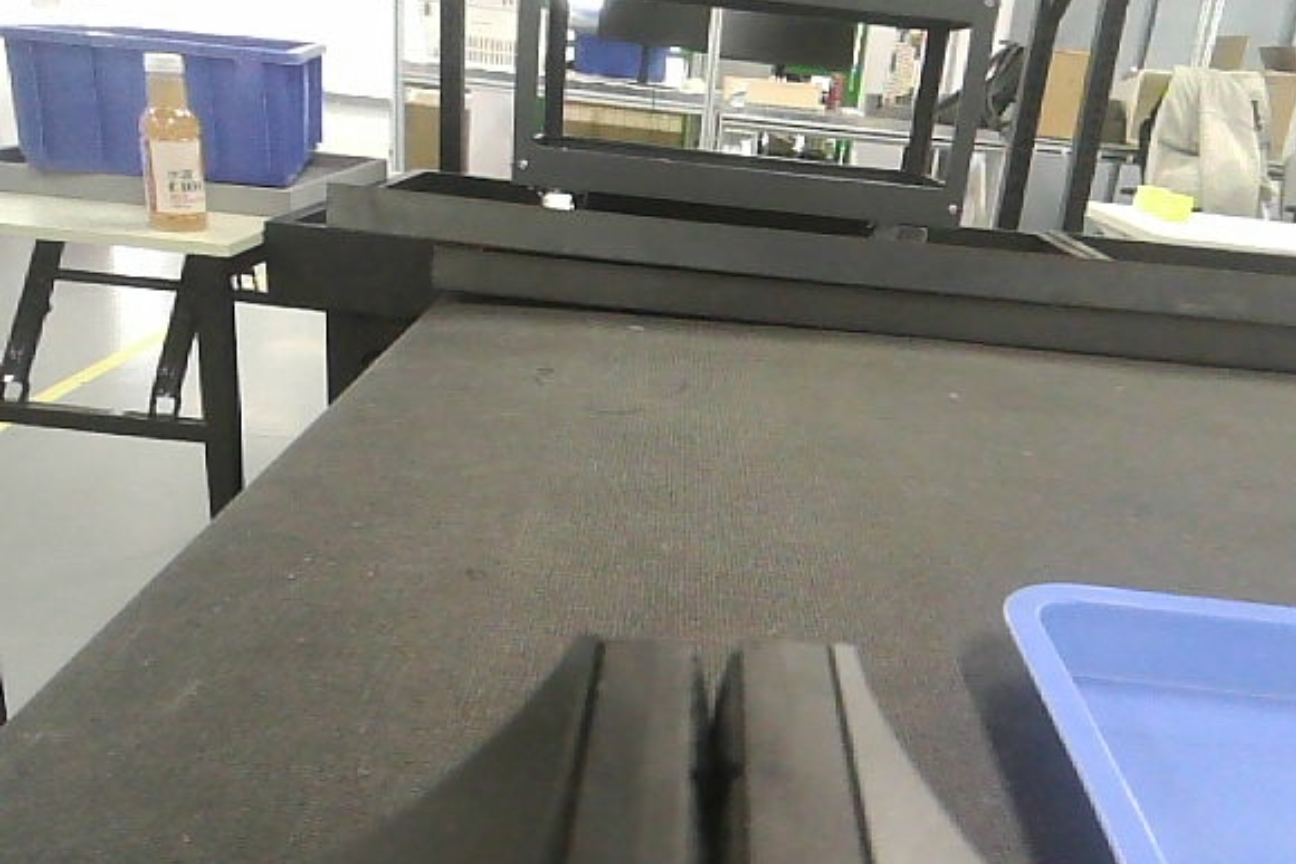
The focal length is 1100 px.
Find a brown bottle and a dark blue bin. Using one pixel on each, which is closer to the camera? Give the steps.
Brown bottle: at (170, 144), depth ≈ 115.7 cm
Dark blue bin: at (246, 114), depth ≈ 128.2 cm
Compare the depths: 115.7 < 128.2
Closer to the camera: brown bottle
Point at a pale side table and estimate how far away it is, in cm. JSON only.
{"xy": [117, 219], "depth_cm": 119.2}
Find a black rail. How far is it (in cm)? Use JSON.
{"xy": [894, 262], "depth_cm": 94.8}
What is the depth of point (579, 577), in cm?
48.2
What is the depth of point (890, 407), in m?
0.75
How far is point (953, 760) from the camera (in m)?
0.38
